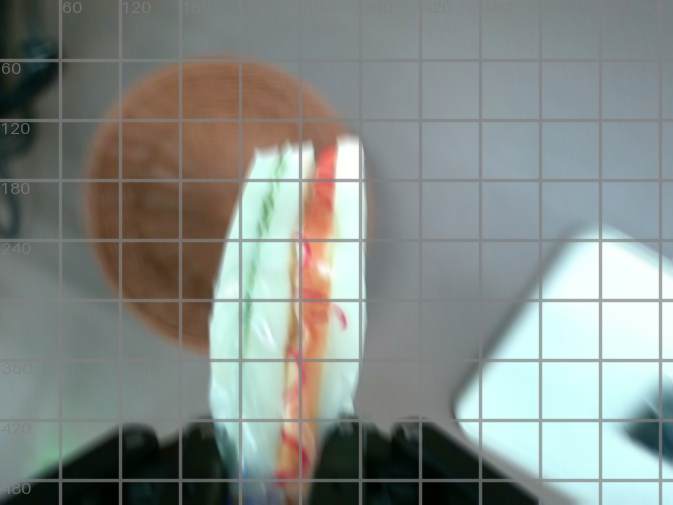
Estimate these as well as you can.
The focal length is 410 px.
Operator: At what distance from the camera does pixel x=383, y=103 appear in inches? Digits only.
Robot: 16.2
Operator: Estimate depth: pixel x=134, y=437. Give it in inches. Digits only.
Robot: 4.3
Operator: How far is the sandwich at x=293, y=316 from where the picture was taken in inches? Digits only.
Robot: 4.7
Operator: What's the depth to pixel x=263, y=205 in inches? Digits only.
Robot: 5.7
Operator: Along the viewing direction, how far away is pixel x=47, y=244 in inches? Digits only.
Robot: 19.2
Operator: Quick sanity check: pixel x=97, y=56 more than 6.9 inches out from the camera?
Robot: yes
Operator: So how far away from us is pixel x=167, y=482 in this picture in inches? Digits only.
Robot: 3.4
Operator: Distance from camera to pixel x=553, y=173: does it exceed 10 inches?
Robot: yes
